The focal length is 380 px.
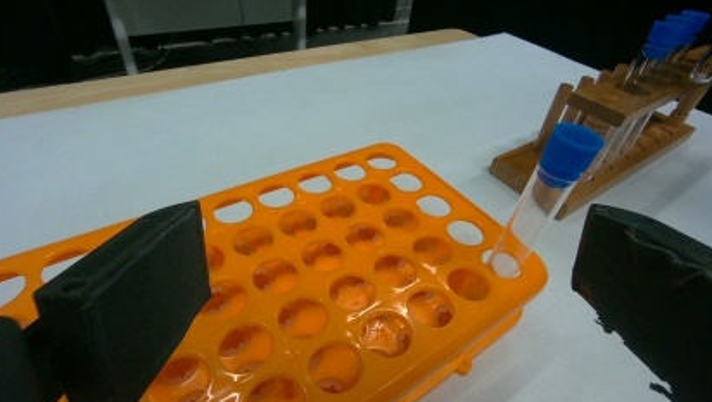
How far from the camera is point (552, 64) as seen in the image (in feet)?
1.723

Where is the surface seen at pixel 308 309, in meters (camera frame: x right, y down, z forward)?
(-0.019, 0.043, 0.146)

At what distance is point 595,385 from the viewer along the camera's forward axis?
7.15 inches

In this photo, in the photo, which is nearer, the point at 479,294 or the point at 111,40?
the point at 479,294

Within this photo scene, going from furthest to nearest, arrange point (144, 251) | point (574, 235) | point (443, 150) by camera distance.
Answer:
point (443, 150) > point (574, 235) > point (144, 251)

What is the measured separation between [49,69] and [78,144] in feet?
4.858

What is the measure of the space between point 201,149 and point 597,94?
11.07 inches

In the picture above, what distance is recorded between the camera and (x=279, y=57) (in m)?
0.495

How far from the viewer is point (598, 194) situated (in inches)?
11.69

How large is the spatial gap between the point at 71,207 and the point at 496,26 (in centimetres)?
125.6

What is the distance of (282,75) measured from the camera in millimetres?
410

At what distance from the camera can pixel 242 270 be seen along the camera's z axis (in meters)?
0.153

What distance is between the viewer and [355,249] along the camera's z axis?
0.549 feet

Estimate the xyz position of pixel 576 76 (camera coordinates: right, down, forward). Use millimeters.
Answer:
(295, -167, 500)

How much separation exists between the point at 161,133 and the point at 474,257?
264mm

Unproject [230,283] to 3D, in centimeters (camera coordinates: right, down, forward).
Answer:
(-5.0, 3.3, 14.8)

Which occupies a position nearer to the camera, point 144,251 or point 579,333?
point 144,251

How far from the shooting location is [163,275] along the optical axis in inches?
2.71

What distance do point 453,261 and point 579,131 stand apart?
72 millimetres

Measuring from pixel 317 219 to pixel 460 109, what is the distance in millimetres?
269

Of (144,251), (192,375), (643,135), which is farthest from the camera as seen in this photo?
(643,135)

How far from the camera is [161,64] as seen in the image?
1.743 meters

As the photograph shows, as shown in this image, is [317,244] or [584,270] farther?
[317,244]
